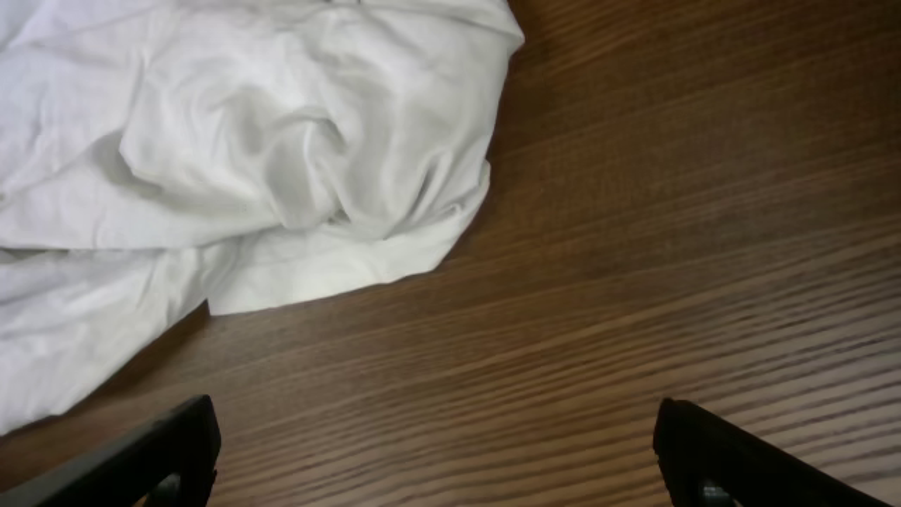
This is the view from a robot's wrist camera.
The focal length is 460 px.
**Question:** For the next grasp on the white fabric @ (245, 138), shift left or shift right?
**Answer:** left

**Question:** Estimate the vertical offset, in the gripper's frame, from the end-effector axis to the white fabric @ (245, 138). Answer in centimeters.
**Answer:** 2.9 cm up

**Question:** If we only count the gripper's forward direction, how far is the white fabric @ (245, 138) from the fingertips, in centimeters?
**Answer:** 15.3 cm

